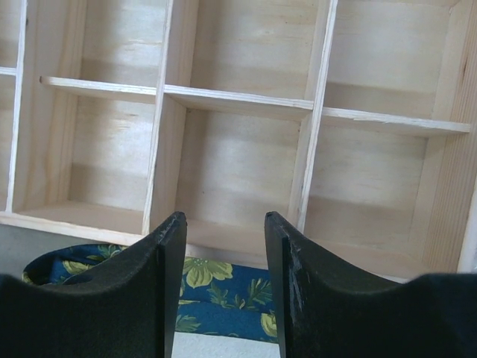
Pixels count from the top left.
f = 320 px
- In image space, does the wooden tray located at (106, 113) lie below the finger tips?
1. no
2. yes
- 1
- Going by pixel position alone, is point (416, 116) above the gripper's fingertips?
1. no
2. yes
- 2
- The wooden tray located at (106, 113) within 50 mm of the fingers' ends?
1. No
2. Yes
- 1
